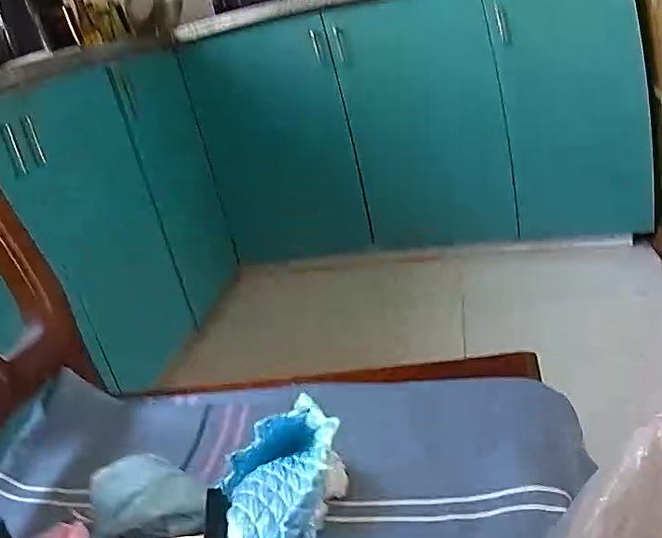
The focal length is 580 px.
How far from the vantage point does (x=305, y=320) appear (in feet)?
4.818

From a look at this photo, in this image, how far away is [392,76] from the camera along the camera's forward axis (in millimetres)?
1450

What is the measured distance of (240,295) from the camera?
1.663 meters

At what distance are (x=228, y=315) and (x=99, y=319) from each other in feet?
1.721

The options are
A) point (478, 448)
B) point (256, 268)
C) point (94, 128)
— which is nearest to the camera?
point (478, 448)

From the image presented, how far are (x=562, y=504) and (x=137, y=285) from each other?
1089 millimetres

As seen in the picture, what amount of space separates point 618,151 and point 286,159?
36.54 inches

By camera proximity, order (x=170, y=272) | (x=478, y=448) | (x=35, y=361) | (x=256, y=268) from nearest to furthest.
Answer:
(x=478, y=448) < (x=35, y=361) < (x=170, y=272) < (x=256, y=268)

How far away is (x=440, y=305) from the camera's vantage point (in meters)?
1.417

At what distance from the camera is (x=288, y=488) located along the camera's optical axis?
4.01 inches

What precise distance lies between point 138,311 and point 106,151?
0.361 metres

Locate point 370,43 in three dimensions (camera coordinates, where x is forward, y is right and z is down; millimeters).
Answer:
(1420, 117, -587)

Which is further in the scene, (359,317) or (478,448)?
(359,317)

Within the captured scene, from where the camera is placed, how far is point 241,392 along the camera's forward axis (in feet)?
1.489

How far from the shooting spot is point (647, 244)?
4.978 ft

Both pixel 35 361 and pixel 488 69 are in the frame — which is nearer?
pixel 35 361

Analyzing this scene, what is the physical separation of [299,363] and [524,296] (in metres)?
0.585

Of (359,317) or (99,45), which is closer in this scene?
(99,45)

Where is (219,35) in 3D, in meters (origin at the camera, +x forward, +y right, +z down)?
(1.465, -0.278, -0.644)

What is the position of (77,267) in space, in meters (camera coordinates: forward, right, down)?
(1.026, -0.481, -0.012)

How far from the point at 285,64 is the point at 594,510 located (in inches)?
56.35

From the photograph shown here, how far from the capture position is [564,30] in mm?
1310

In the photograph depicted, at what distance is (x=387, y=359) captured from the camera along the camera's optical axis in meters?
1.251
